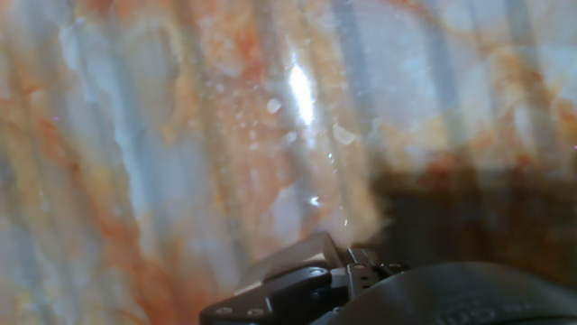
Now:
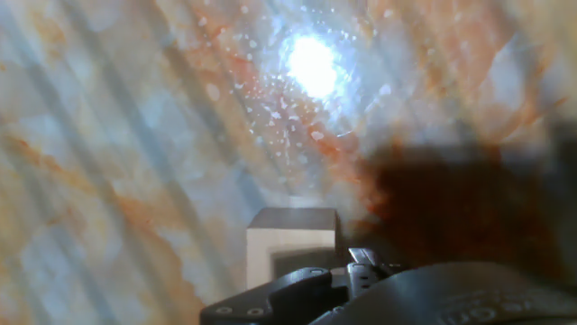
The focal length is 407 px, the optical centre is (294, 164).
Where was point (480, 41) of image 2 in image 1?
[269, 173]
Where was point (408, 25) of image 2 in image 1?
[208, 138]
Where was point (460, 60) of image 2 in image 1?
[248, 184]
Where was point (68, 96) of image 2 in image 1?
out of view
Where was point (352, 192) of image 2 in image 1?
[123, 282]
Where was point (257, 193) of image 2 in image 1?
[32, 256]
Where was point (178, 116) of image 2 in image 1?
out of view
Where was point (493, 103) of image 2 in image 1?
[270, 235]
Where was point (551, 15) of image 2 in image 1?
[339, 168]
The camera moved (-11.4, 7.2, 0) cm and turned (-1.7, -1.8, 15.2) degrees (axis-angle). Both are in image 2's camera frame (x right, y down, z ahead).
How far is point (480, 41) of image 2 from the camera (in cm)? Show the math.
Match in image 1: (269, 173)
Lens distortion: small
Corrected for the turn = (269, 173) rotated by (1.7, 1.8, -15.2) degrees = (283, 166)
Parallax in x = 283 - 480 = -197 px
Pixels from centre = 283 - 294 = -11 px
Depth = (focal length * move right - pixels from centre * move ahead) / parallax = (407 * (-11.4) - (-11) * 0) / (-197) = (-4639.8 - 0) / (-197) = -4639.8 / (-197) = 23.6 cm
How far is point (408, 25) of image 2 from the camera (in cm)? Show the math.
Match in image 1: (208, 138)
Lens distortion: small
Corrected for the turn = (208, 138) rotated by (1.7, 1.8, -15.2) degrees = (216, 148)
Parallax in x = 216 - 408 = -192 px
Pixels from centre = 216 - 294 = -78 px
Depth = (focal length * move right - pixels from centre * move ahead) / parallax = (407 * (-11.4) - (-78) * 0) / (-192) = (-4639.8 - 0) / (-192) = -4639.8 / (-192) = 24.2 cm
